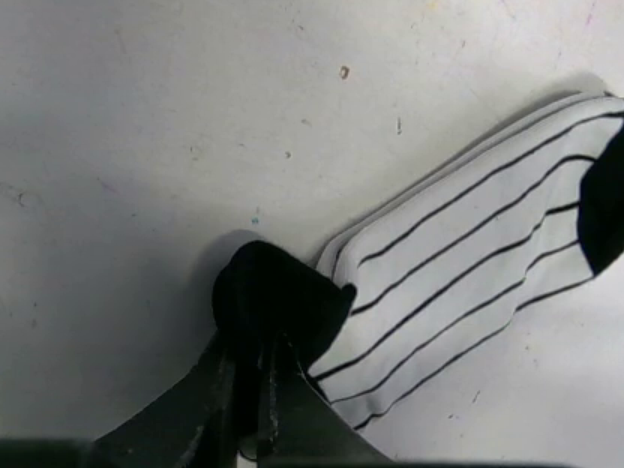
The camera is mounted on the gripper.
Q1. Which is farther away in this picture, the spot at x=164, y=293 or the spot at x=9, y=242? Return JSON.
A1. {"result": "spot at x=164, y=293"}

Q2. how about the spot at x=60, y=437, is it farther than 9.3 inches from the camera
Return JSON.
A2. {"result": false}

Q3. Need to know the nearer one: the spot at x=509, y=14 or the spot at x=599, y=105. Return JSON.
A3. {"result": "spot at x=509, y=14"}

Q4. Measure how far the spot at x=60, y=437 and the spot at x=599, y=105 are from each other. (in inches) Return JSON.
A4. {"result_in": 7.2}

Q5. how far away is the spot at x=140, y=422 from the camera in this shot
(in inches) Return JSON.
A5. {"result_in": 3.3}

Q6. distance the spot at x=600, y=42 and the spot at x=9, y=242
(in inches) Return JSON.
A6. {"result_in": 7.4}

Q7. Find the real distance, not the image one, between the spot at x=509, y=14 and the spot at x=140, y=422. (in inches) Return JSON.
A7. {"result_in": 5.6}

